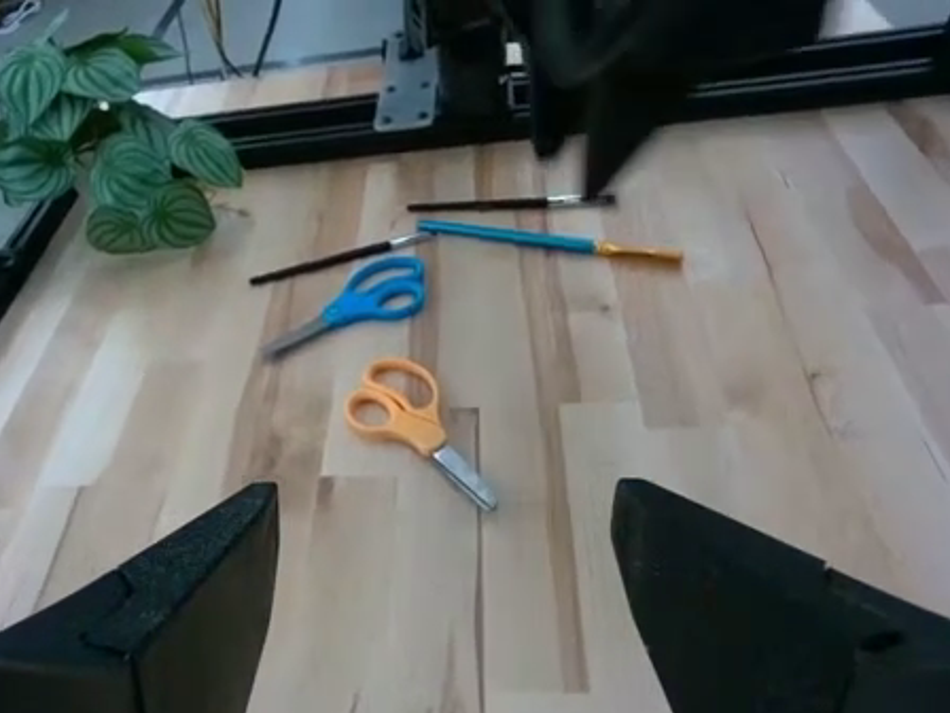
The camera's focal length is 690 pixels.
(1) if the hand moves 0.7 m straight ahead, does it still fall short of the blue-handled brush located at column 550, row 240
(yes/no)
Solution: no
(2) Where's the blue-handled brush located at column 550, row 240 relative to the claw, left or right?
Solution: The blue-handled brush located at column 550, row 240? right.
